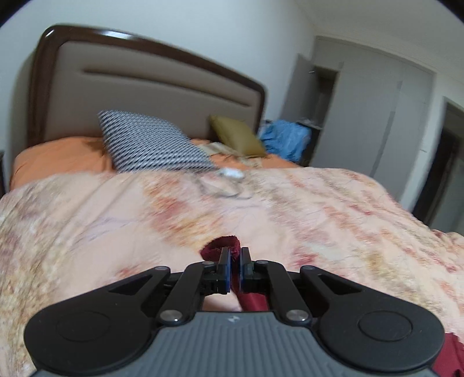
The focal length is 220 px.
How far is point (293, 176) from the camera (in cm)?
95.4
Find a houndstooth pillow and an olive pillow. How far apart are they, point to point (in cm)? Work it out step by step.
Houndstooth pillow: at (151, 145), depth ≈ 70.5 cm
Olive pillow: at (238, 136), depth ≈ 139.7 cm
Gap across the image ≈ 39.4 cm
Depth gap = 139.7 - 70.5 = 69.2 cm
Distance = √(gap across the image² + depth gap²) = √(39.4² + 69.2²) = 79.6 cm
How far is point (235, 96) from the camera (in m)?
1.526
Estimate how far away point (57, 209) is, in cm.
26.0
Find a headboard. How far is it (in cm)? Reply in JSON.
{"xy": [145, 81], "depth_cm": 97.0}
